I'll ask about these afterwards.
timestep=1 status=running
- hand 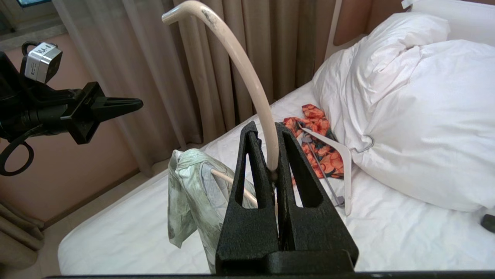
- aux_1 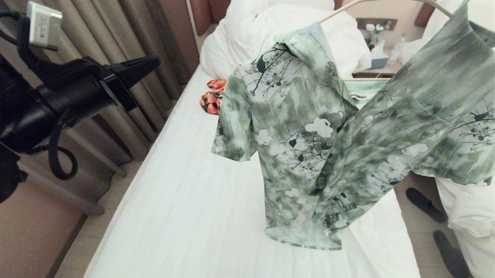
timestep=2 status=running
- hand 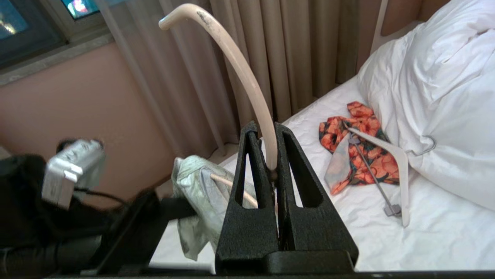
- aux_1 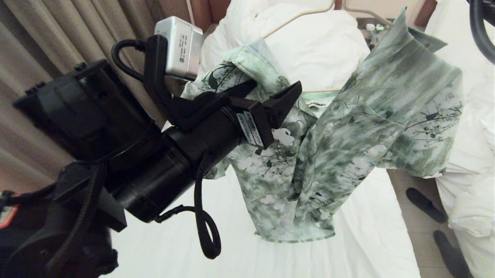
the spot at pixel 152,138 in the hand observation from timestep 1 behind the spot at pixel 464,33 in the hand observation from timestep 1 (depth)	89.2 centimetres
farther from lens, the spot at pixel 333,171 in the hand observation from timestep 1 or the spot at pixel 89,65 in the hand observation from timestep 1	the spot at pixel 89,65 in the hand observation from timestep 1
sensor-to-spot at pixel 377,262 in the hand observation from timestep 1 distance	75.1 centimetres
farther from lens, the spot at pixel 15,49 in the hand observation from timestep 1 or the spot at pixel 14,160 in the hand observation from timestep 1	the spot at pixel 14,160 in the hand observation from timestep 1
